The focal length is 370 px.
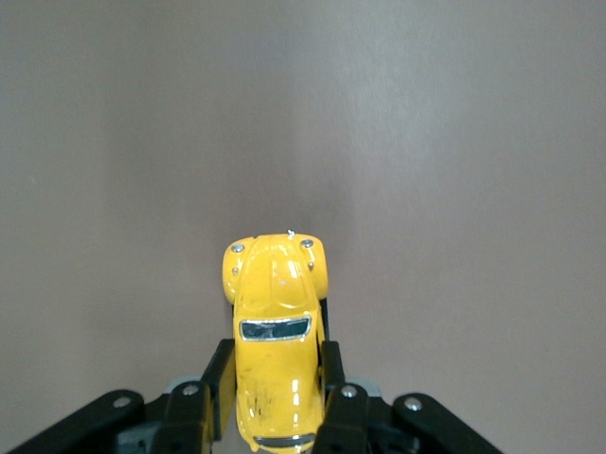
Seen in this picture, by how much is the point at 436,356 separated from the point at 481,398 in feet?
0.11

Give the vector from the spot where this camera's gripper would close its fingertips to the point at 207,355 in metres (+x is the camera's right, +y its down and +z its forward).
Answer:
(-0.044, 0.011, 0.040)

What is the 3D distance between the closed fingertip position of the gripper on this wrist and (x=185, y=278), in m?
0.08

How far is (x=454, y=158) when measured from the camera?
0.20 meters

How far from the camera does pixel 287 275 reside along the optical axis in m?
0.15

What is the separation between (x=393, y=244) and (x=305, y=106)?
9.2cm

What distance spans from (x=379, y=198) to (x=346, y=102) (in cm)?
5.7

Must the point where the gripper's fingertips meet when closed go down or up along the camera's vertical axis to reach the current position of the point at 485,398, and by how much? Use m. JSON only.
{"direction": "down", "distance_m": 0.034}

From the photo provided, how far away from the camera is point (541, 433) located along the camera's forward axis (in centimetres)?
19.7

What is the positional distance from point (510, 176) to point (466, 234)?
0.133ft

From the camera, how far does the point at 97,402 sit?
0.358ft

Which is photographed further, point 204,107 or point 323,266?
point 204,107

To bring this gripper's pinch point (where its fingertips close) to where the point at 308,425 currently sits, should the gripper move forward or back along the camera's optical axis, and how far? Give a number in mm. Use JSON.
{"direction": "back", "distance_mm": 19}

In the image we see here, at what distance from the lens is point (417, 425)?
0.10 meters

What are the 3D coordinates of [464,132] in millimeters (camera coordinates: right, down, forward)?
(89, -53, 203)

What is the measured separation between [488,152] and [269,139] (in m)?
0.12

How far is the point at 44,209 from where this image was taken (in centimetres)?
20.9

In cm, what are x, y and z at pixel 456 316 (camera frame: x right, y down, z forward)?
(8.3, 4.8, 20.1)

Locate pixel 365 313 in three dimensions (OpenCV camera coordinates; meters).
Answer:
(0.033, 0.047, 0.202)

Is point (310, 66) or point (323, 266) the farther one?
point (310, 66)

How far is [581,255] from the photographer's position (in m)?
0.20

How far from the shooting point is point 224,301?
0.20 metres

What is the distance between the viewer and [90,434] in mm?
96

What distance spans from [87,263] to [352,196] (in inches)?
6.10
